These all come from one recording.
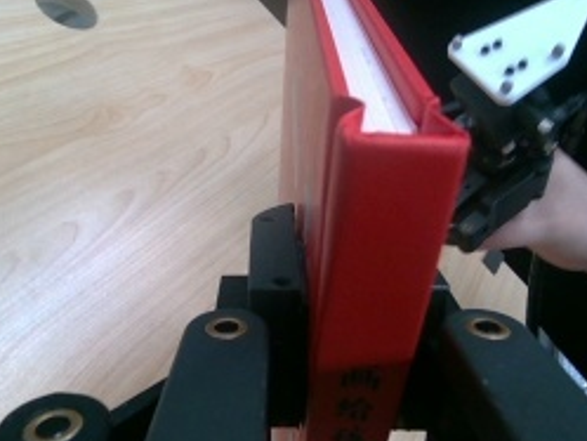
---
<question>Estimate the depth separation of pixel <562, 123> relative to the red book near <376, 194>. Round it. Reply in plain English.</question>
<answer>9 inches, approximately.</answer>
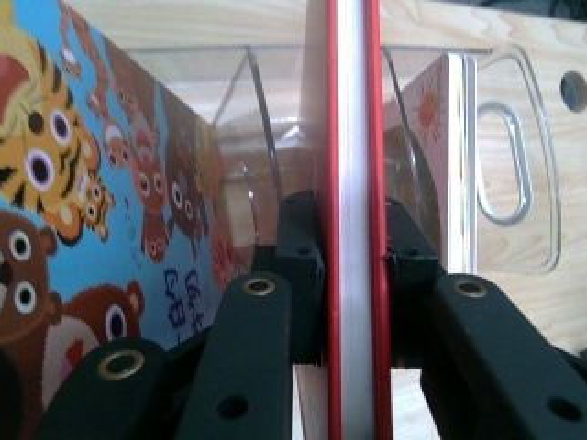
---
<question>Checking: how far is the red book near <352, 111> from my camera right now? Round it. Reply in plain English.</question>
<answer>About 3 inches.</answer>
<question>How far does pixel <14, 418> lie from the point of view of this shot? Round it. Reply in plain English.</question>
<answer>Pixel <14, 418> sits about 3 inches away.</answer>
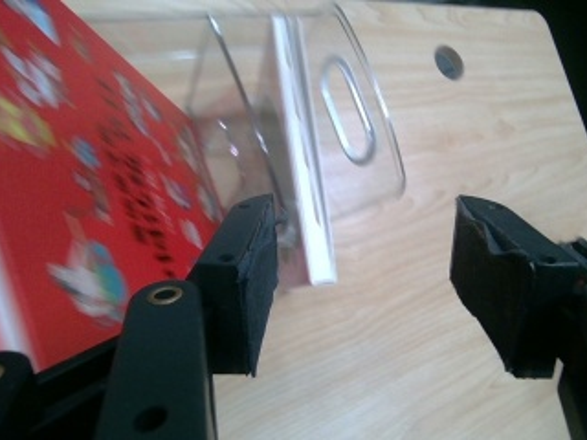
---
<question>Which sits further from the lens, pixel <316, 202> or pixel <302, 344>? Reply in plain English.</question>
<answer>Pixel <302, 344> is the farther one.</answer>
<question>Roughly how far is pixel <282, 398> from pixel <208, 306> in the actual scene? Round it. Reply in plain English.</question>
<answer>About 12 inches, straight-line.</answer>
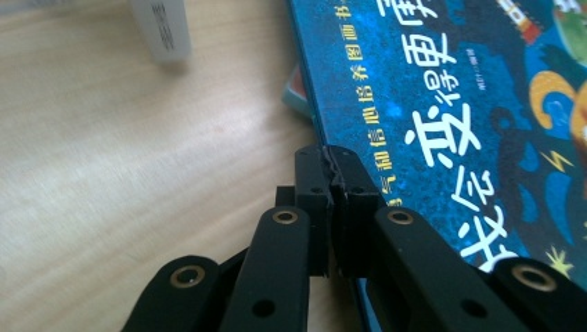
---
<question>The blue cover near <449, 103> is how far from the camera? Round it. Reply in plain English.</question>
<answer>5 inches, roughly.</answer>
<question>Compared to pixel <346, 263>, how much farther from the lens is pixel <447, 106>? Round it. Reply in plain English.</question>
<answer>2 inches farther.</answer>
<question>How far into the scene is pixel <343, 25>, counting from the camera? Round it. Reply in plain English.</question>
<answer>5 inches from the camera.</answer>
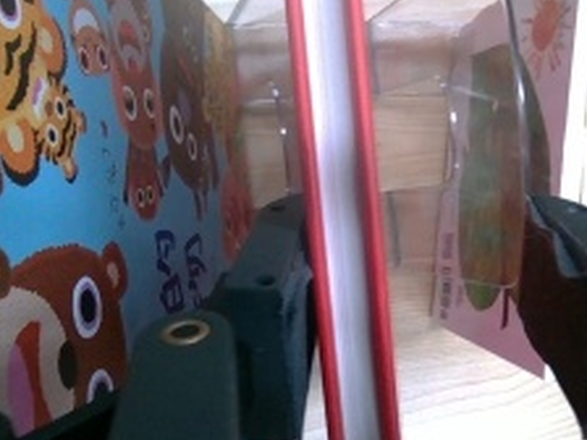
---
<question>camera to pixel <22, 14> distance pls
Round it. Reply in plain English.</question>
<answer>4 inches or so.</answer>
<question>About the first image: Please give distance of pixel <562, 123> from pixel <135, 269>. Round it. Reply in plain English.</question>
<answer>roughly 10 inches</answer>
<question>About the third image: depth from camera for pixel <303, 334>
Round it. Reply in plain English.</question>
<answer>Its depth is about 14 inches.</answer>
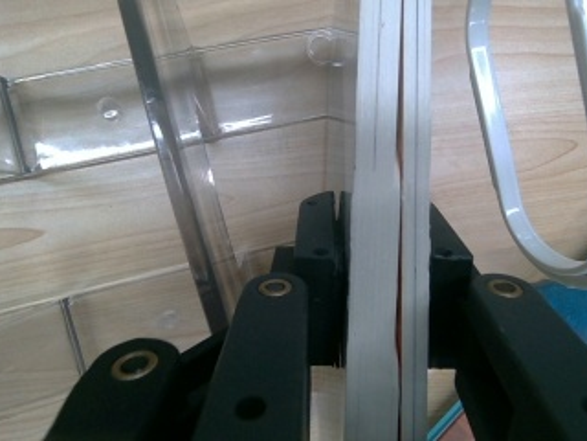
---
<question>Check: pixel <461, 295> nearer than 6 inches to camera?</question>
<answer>Yep.</answer>
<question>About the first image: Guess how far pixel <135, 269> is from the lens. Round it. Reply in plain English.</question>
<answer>13 inches or so.</answer>
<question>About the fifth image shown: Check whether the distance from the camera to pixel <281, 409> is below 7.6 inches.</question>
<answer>Yep.</answer>
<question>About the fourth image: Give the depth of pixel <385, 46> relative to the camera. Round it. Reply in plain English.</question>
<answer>Estimated at 5 inches.</answer>
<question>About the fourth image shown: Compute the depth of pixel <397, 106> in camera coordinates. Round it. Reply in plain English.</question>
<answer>5 inches or so.</answer>
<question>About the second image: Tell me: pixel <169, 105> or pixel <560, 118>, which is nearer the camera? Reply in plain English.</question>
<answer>Pixel <169, 105> is nearer the lens.</answer>
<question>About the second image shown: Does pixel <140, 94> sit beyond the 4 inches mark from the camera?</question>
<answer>Yep.</answer>
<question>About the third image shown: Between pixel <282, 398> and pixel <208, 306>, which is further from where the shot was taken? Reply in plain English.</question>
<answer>Pixel <282, 398> is deeper.</answer>
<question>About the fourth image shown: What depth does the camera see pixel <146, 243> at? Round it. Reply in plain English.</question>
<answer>4 inches or so.</answer>
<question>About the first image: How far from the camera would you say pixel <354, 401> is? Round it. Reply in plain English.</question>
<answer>3 inches.</answer>
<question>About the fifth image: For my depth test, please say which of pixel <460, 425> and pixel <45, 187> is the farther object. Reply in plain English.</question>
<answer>I'd go with pixel <460, 425>.</answer>
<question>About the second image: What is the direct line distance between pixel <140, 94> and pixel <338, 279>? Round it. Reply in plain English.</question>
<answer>roughly 5 inches</answer>
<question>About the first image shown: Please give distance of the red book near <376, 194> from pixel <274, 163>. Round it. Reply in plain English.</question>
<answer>Looks like 16 inches.</answer>
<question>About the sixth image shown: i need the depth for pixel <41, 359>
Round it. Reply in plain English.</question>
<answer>Roughly 7 inches from the viewpoint.</answer>
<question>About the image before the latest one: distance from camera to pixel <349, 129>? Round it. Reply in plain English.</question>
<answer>That's 4 inches.</answer>
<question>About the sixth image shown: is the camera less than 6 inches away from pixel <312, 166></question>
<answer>Nope.</answer>
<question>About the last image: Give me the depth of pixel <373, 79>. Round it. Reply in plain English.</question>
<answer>Roughly 3 inches from the viewpoint.</answer>
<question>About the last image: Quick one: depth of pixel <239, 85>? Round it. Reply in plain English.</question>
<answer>Around 8 inches.</answer>
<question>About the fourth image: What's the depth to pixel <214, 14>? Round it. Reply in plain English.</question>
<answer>About 6 inches.</answer>
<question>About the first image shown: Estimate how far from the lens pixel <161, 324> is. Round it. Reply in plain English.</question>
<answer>That's 12 inches.</answer>
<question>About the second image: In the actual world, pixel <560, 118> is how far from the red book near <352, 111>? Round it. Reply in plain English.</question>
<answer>Around 19 inches.</answer>
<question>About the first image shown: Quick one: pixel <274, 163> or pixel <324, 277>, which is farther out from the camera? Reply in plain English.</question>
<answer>Pixel <274, 163> is more distant.</answer>
